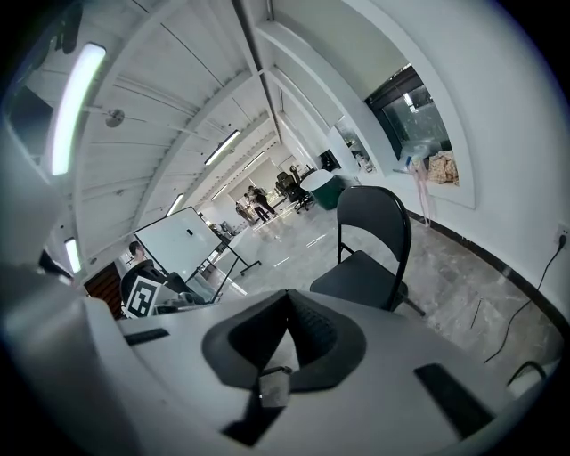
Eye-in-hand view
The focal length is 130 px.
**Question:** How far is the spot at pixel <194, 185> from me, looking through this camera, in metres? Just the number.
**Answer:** 3.981

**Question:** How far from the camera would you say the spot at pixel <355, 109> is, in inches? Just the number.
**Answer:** 35.8

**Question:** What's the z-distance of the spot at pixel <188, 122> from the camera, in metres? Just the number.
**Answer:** 1.733

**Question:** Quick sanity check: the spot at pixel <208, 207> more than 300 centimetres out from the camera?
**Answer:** Yes.

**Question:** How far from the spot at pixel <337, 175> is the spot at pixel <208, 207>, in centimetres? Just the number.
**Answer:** 496.7

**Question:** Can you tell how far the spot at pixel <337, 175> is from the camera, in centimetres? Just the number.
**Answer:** 248.2

